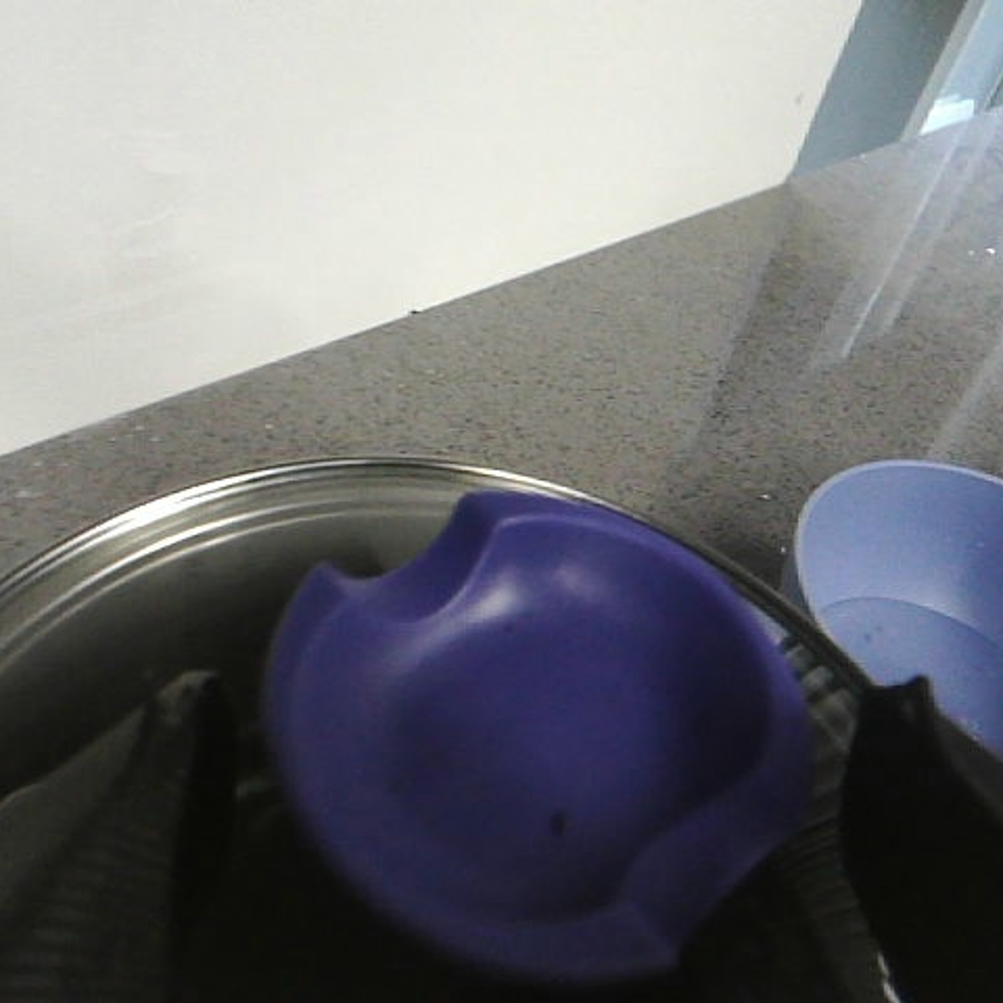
[request] Could you tell me the width of the blue knob? Use a full sentence.
[reply] Width-wise, the blue knob comes in at 5.4 centimeters.
[request] How far back from the lens is the blue knob? Use a full sentence.
[reply] The estimated depth of the blue knob from the camera is 11.9 centimeters.
